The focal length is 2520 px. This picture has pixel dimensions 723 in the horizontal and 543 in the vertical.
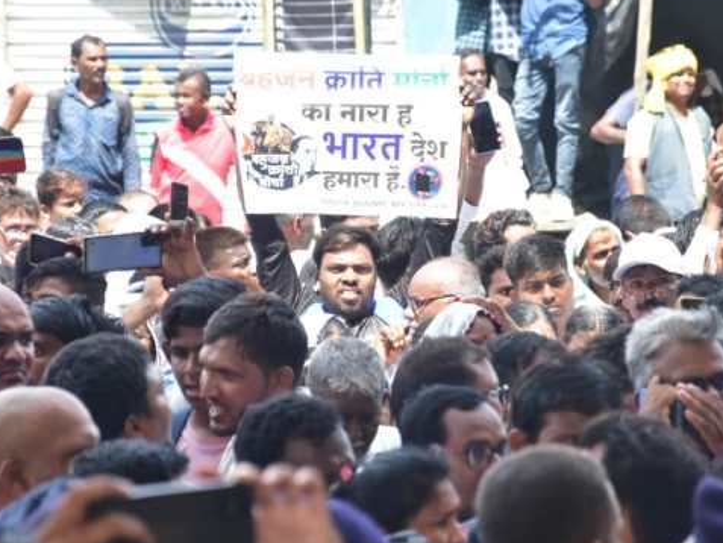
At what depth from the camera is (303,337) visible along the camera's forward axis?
727cm

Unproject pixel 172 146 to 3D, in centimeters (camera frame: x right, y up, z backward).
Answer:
(-104, 69, -1388)

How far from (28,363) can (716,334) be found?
2046 millimetres

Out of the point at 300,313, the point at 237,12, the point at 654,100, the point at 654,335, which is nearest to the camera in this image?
the point at 654,335

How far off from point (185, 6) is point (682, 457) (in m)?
12.6

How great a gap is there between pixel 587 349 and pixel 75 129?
24.8 ft

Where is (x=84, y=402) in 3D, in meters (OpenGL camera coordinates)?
(-0.70, -0.33, -6.34)

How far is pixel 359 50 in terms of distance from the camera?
52.3ft

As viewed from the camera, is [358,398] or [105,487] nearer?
[105,487]

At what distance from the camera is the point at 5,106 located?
16.1 m

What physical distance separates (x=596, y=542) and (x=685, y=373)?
2606 mm

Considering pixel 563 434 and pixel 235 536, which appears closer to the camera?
pixel 235 536

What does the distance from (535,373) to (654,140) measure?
787cm

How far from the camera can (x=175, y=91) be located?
15.6 metres

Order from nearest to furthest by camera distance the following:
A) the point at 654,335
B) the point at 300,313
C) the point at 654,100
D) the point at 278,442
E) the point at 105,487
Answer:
the point at 105,487 < the point at 278,442 < the point at 654,335 < the point at 300,313 < the point at 654,100

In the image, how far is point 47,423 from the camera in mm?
5522

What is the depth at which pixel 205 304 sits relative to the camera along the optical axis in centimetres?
777

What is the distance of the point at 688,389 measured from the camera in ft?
20.5

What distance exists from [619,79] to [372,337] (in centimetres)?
665

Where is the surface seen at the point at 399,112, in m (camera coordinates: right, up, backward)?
(0.18, 0.74, -11.74)

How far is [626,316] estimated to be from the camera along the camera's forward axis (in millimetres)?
9530

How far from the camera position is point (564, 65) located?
1496cm
